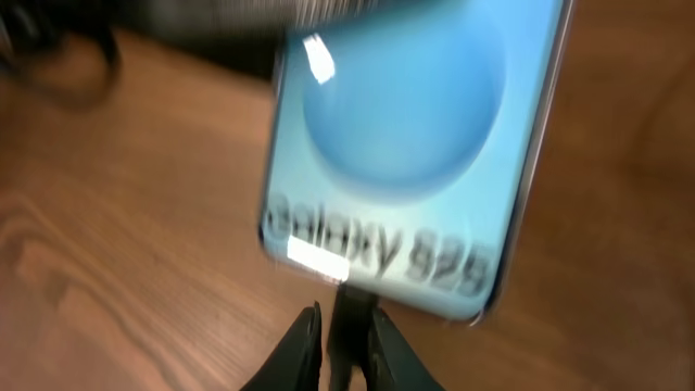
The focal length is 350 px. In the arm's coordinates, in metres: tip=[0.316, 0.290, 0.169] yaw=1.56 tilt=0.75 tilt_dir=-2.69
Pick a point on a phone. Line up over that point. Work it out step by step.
Phone: pixel (416, 83)
Going straight down, the gripper lands at: (437, 294)
Error right in the picture: about 0.024 m (as if seen from straight overhead; perspective puts the point's pixel left of the landing spot)
Error up in the picture: about 0.058 m
Picture right, in the arm's axes = (cos(yaw), sin(yaw)) = (cos(1.56), sin(1.56)) = (0.011, 1.000)
Picture up, in the arm's axes = (-sin(yaw), cos(yaw)) = (-1.000, 0.011)
Move = error right * picture right + error up * picture up = 0.024 * (0.011, 1.000) + 0.058 * (-1.000, 0.011) = (-0.058, 0.025) m
Target = tip + move = (0.316, 0.290) + (-0.058, 0.025) = (0.258, 0.315) m
Length of the move = sqrt((-0.058)^2 + 0.025^2) = 0.063 m
Lined up already (within 0.02 m)? 0.063 >= 0.02, so no
